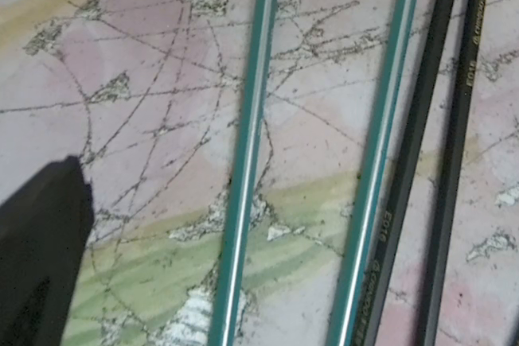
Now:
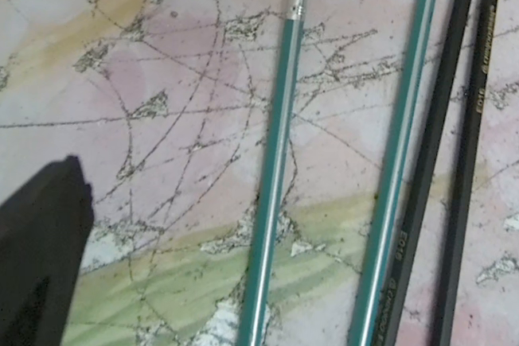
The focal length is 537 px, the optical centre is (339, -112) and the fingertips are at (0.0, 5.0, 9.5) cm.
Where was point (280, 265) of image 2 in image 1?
[256, 250]
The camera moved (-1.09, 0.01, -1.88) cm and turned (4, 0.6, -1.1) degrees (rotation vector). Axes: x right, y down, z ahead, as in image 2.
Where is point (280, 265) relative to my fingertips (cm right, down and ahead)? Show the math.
In image 1: (256, 250)
Lens distortion: small
Corrected for the turn = (256, 250) rotated by (-4, -0.6, 1.1) degrees = (238, 306)
Parallax in x = 238 - 280 = -42 px
Pixels from centre = 238 - 339 = -101 px
Depth = (focal length * move right - pixels from centre * move ahead) / parallax = (537 * (-1.09) - (-101) * (-1.88)) / (-42) = (-585.33 - 189.88) / (-42) = -775.21 / (-42) = 18.5 cm
Right of the camera ≈ -2.0 cm
Down from the camera ≈ 12.2 cm
Offset = (right, down, depth) - fingertips = (-2.0, 12.2, 18.5) - (0.0, 5.0, 9.5) = (-2.0, 7.2, 9.0) cm
Between the fingers? no
